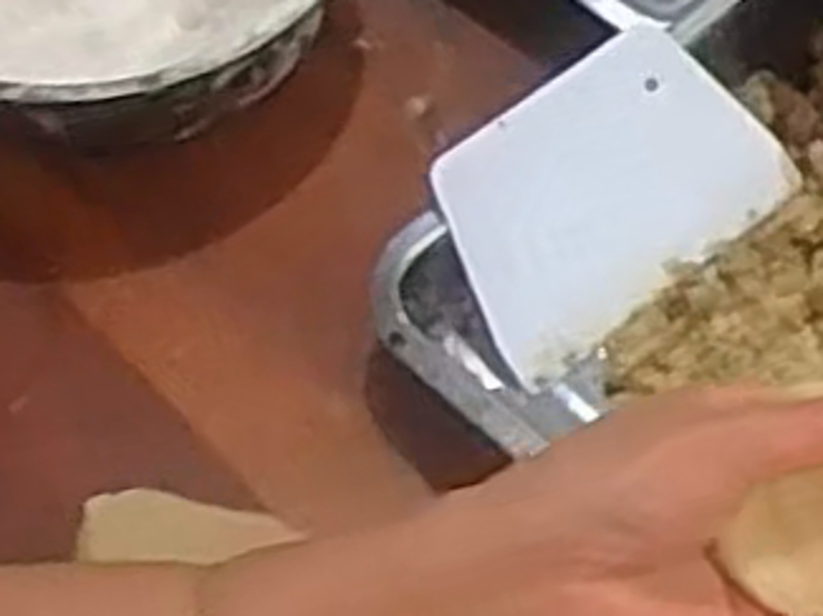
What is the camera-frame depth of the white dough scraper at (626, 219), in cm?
67.3
